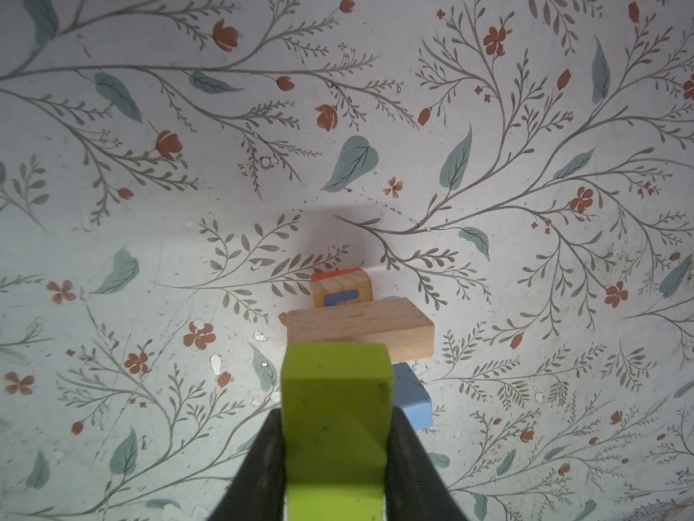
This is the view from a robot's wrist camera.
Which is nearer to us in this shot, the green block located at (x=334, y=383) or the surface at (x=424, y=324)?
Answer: the green block located at (x=334, y=383)
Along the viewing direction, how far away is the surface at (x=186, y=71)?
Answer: ~0.132 m
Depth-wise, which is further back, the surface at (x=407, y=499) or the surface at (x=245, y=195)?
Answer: the surface at (x=245, y=195)
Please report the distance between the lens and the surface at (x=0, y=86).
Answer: ~0.119 m
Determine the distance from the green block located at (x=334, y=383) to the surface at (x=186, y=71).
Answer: ~0.143 m
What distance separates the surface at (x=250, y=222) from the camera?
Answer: ~0.153 m
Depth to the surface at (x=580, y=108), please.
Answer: ~0.174 m
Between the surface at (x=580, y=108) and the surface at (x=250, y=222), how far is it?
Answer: ~0.199 m
